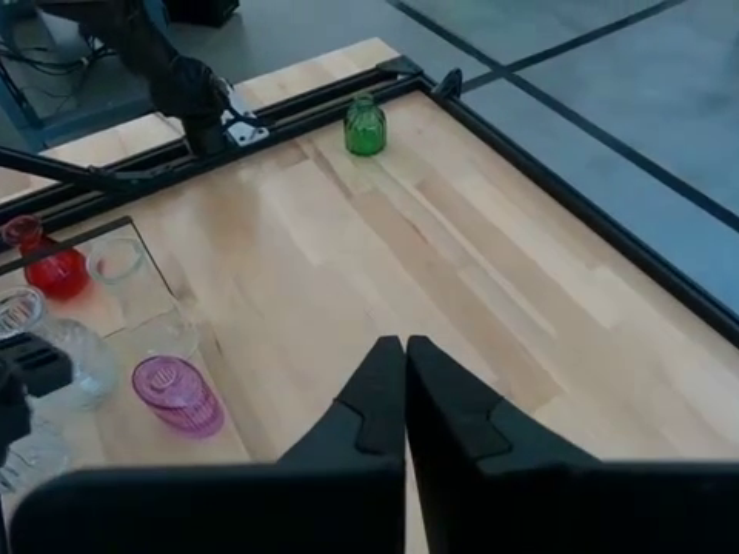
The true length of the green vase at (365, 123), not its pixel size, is 0.088 m.
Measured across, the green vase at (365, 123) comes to 0.061 m.
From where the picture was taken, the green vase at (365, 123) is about 0.722 m away.
